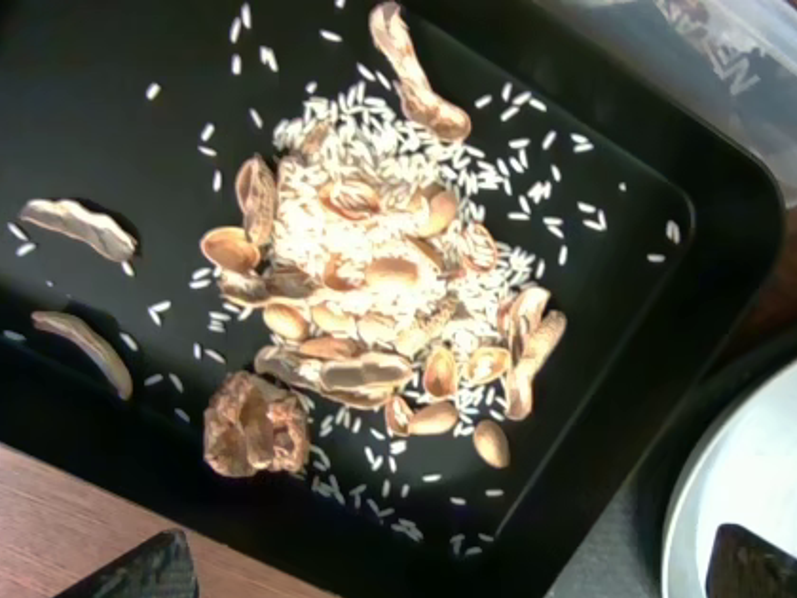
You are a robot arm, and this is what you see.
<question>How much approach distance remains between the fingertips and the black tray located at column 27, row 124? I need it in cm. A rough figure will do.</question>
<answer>14</answer>
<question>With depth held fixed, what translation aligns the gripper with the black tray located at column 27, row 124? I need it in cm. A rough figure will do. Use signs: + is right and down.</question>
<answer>-14, -5</answer>
